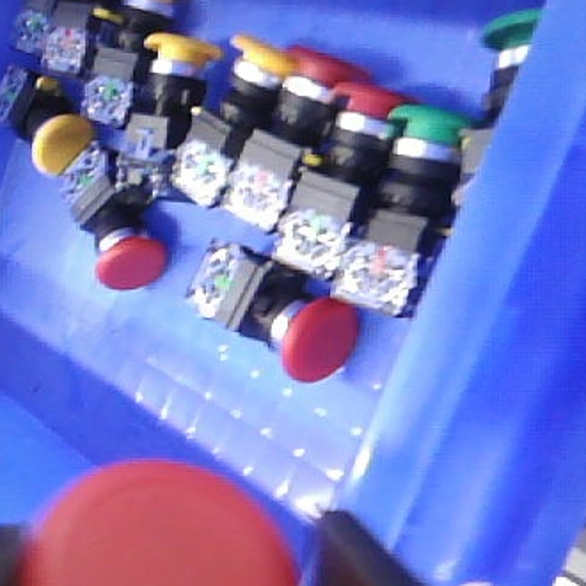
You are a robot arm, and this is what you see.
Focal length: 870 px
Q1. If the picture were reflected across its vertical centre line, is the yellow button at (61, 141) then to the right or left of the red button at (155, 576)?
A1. right

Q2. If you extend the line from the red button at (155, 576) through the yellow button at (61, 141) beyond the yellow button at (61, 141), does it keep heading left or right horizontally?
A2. left

